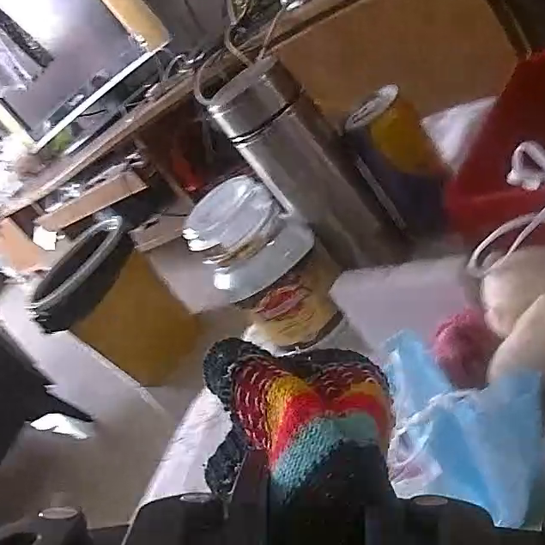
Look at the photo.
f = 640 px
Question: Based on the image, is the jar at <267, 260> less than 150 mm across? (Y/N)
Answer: Y

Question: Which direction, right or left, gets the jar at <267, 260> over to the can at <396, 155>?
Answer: right

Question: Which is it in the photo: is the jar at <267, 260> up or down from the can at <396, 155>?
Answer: down

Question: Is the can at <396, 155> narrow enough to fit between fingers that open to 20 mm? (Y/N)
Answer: N

